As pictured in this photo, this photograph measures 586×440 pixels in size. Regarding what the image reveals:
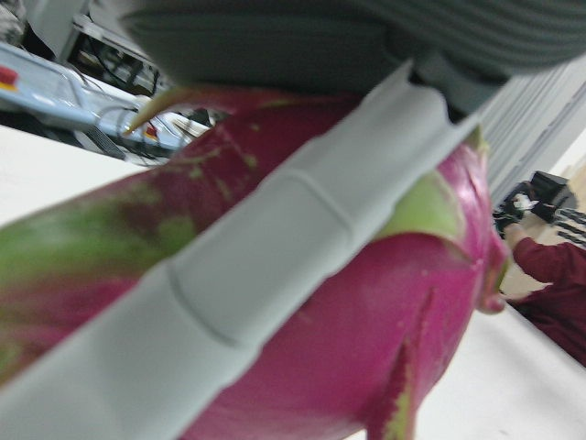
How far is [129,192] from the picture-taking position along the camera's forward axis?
0.089 meters

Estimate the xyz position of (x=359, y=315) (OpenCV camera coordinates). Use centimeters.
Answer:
(1.3, 2.0, 8.6)

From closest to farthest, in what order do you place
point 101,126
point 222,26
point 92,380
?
1. point 92,380
2. point 222,26
3. point 101,126

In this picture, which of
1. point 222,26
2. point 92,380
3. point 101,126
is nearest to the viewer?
point 92,380

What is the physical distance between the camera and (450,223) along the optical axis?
0.305 feet

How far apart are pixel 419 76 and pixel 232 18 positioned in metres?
0.038

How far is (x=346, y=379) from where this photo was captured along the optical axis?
88 mm

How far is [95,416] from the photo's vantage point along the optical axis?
58 millimetres

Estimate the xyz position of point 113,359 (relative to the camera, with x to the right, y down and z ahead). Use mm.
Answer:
(-26, 20, 61)

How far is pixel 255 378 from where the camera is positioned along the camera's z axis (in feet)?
0.302

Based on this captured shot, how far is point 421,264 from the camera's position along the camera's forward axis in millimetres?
91

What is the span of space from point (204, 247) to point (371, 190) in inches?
1.14

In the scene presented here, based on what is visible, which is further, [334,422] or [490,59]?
[334,422]

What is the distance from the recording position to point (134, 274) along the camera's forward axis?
3.17 inches

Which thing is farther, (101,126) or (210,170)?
(101,126)

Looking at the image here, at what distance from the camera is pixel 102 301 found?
0.080m

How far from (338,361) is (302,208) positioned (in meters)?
0.037

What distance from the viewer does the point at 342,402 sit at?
0.296 ft

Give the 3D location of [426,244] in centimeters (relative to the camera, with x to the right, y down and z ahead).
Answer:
(2.9, 0.6, 9.2)

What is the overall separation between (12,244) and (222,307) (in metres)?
0.048

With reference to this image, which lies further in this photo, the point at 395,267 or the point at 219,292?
the point at 395,267

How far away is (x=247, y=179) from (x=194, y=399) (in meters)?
0.043

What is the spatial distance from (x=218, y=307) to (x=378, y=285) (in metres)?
0.037
